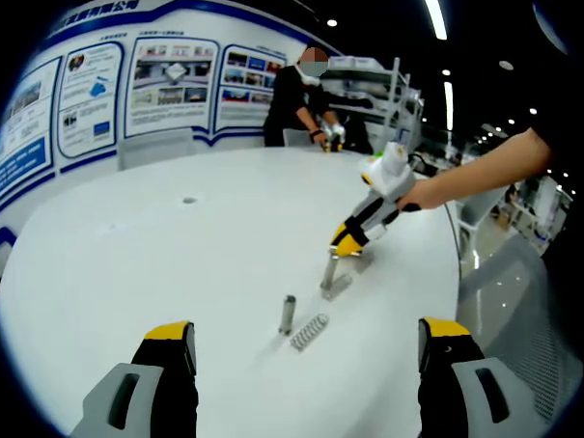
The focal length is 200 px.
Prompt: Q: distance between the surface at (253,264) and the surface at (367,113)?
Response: Approx. 260.3 centimetres

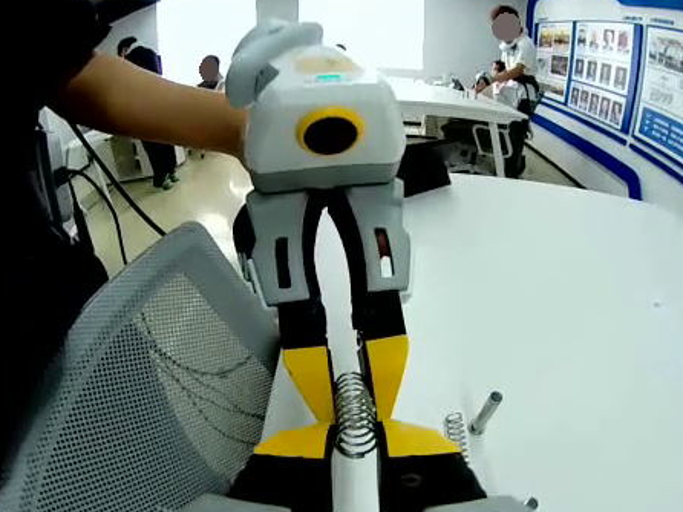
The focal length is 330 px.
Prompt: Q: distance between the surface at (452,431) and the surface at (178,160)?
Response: Approx. 389.7 centimetres

